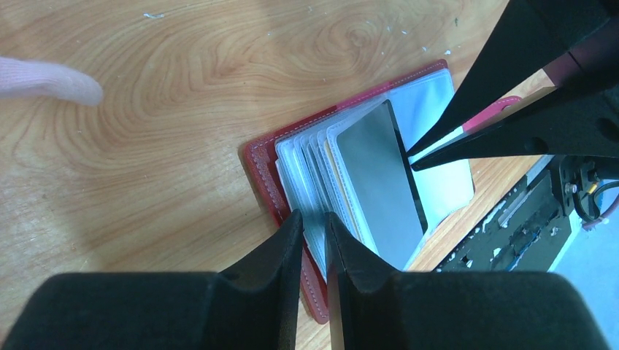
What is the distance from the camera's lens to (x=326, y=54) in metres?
0.17

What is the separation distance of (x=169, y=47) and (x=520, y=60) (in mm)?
126

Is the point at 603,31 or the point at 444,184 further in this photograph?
the point at 444,184

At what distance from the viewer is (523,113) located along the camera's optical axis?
0.12m

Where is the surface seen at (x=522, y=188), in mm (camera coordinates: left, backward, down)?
(-200, -302, 10)

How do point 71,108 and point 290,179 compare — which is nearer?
point 71,108

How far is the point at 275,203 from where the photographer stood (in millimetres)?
150

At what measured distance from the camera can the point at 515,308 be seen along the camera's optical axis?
3.2 cm

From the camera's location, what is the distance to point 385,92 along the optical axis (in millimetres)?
179

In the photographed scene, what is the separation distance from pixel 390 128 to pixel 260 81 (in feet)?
0.24

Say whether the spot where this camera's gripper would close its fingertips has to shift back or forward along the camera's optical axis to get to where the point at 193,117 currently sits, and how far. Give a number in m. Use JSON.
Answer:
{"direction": "back", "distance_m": 0.019}

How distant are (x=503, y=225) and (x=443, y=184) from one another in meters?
0.12

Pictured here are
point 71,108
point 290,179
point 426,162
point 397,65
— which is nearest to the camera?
point 71,108

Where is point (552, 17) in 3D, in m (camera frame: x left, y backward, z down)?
(-0.062, -0.082, -0.042)

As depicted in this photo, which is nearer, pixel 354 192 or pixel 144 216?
pixel 144 216

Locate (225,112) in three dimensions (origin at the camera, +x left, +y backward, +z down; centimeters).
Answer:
(3.9, -13.7, -2.9)

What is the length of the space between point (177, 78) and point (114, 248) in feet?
0.23

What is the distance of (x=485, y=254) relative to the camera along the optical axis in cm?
26.9

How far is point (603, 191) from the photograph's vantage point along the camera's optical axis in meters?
0.38

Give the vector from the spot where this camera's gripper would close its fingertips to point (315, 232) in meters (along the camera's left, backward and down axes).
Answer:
(-0.001, -0.005, 0.008)

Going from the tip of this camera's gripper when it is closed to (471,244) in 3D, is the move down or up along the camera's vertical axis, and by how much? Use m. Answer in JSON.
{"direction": "down", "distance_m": 0.036}

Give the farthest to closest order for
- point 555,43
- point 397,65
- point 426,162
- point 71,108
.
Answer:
point 397,65
point 426,162
point 71,108
point 555,43

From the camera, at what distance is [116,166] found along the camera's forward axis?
0.380ft

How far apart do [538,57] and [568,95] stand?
0.063ft

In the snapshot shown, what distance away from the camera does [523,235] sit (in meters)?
0.31

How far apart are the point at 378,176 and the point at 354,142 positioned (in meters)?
0.02

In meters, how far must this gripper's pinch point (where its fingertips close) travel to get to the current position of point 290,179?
0.02
